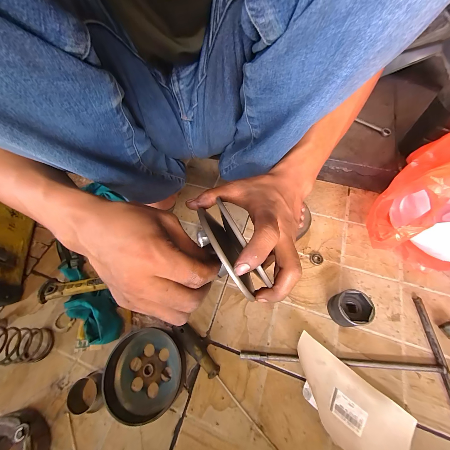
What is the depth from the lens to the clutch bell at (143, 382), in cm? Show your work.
Opposite edges: (142, 328), (142, 425)
Actual span parallel to the image plane ~ 15.2 cm
Span in pixels = 425 - 328 = 97 px
Focal length ~ 210 px
Depth = focal length * actual span / span in pixels = 210 * 15.2 / 97 = 32.9 cm
